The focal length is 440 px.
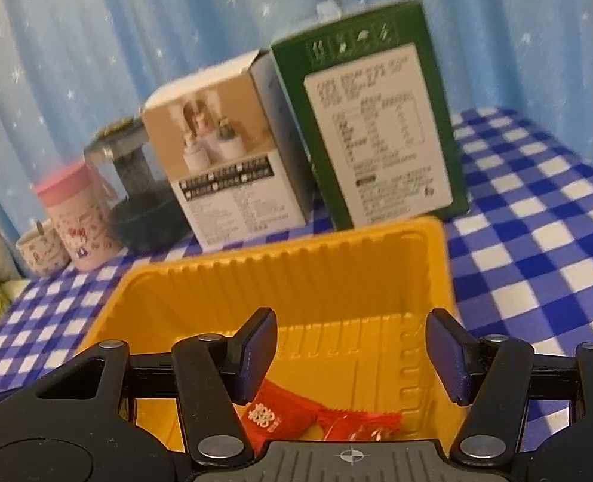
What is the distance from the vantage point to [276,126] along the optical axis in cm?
45.7

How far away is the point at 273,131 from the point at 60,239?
1.367 ft

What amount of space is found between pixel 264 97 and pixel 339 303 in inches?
8.89

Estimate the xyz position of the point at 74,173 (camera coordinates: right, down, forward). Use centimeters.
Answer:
(-31.1, -8.8, 56.4)

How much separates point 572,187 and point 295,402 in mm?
316

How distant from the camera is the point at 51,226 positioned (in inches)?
24.57

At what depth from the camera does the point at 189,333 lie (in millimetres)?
386

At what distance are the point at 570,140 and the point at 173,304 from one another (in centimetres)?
64.8

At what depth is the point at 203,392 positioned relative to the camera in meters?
0.076

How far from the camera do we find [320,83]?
338 millimetres

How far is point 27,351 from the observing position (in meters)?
0.468

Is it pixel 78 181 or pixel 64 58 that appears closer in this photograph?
pixel 78 181

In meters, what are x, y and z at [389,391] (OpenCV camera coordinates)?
(0.058, 0.098, 0.274)

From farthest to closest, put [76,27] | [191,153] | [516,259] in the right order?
[76,27], [191,153], [516,259]

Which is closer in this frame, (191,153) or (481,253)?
(481,253)

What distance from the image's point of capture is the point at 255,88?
422 mm

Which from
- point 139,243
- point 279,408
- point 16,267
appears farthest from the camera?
point 16,267

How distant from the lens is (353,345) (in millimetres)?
316

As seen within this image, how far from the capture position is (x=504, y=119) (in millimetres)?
549

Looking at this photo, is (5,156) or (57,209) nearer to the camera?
(57,209)

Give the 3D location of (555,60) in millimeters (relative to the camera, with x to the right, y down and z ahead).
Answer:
(392, -275, 559)

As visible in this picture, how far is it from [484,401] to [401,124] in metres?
0.318

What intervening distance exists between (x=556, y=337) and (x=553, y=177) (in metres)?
0.209
